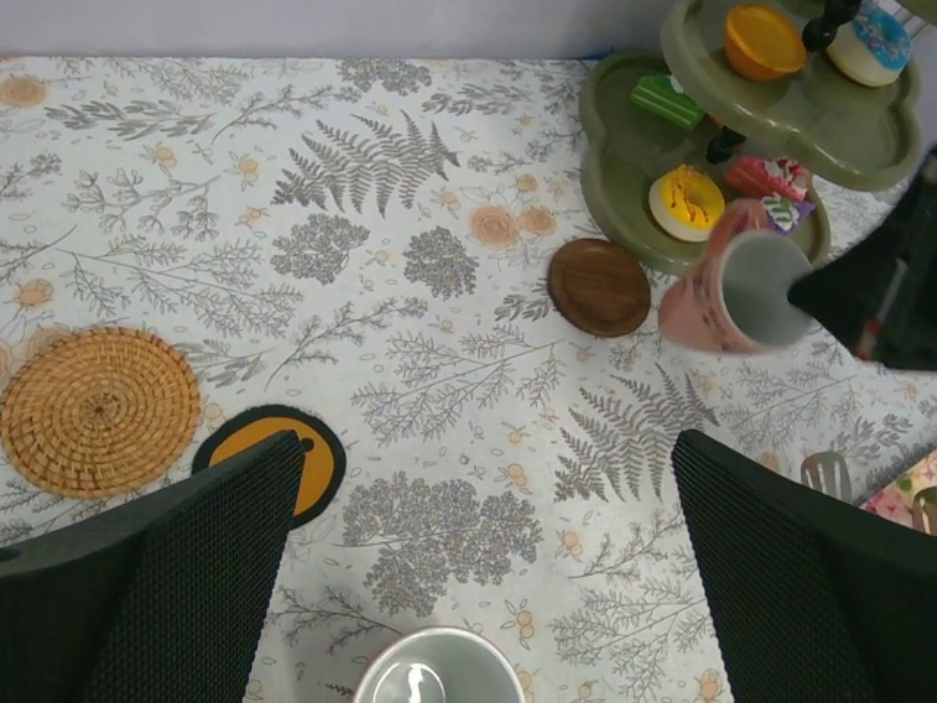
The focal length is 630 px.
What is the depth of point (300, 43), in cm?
51.7
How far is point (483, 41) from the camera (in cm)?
57.4
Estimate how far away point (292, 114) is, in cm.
50.2
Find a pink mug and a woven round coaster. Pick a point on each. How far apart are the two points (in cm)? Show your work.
Pink mug: at (757, 274), depth ≈ 38.0 cm
Woven round coaster: at (97, 413), depth ≈ 37.5 cm
Gap in the image plane ≈ 40.7 cm
Depth gap = 38.0 − 37.5 = 0.5 cm
Total distance = √(gap in the image plane² + depth gap²) = √(40.7² + 0.5²) = 40.7 cm
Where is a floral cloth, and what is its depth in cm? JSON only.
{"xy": [303, 213], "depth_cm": 47.1}
